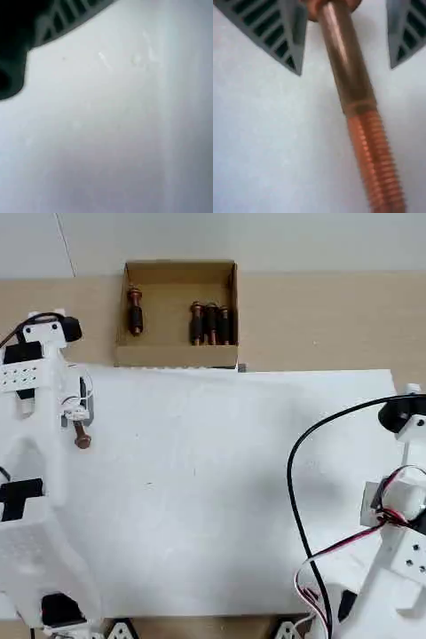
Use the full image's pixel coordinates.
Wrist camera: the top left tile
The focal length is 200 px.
- Could you estimate how far point [149, 164] is from the camera?
- around 235 mm
- Give me the range from the camera to point [126, 205].
- around 239 mm
- Determine the distance from point [149, 164] to point [126, 205].
- around 55 mm
- Could you estimate how far point [174, 86] is from the camera?
- around 226 mm
- From this vantage point, how far off is point [29, 182]?
- around 223 mm
- depth of point [89, 151]
- around 225 mm
- What's the camera's distance to point [20, 106]?
- around 211 mm
- Estimate depth: point [12, 193].
- around 223 mm
